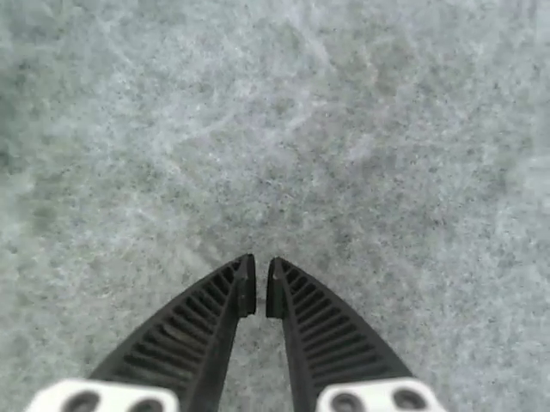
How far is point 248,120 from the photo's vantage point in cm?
14.5

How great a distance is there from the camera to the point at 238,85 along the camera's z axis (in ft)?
0.479

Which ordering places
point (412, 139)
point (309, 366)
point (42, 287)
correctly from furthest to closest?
1. point (412, 139)
2. point (42, 287)
3. point (309, 366)

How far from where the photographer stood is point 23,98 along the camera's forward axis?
0.137 m

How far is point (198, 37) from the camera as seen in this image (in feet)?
0.480

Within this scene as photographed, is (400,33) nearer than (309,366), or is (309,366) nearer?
(309,366)

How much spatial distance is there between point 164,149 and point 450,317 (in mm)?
123

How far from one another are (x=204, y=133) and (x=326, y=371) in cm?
9.3

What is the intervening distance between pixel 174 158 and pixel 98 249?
0.134 feet

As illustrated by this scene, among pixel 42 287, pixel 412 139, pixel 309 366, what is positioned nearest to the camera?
pixel 309 366

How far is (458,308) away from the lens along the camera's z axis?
14.8cm

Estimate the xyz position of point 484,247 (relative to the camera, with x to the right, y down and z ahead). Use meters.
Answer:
(0.082, 0.018, 0.152)

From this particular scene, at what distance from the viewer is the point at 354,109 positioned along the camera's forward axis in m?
0.150

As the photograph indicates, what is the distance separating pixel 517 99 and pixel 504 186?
0.037 metres

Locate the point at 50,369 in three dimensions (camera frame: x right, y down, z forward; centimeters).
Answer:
(-7.3, 5.6, 12.9)

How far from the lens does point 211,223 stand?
0.140 m

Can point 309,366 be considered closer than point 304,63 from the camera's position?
Yes

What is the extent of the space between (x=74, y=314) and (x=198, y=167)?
65 millimetres

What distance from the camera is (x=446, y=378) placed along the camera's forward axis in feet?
0.475

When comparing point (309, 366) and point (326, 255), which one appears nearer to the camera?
point (309, 366)

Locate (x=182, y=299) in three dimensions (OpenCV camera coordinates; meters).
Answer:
(-0.023, 0.026, 0.103)

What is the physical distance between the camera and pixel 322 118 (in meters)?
0.149

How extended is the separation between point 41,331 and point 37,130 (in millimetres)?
69
